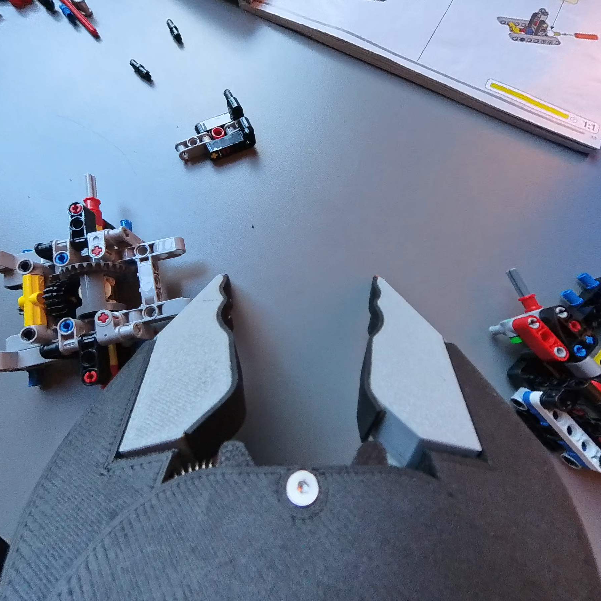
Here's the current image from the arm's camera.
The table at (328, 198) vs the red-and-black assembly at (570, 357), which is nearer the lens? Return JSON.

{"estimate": "red-and-black assembly"}

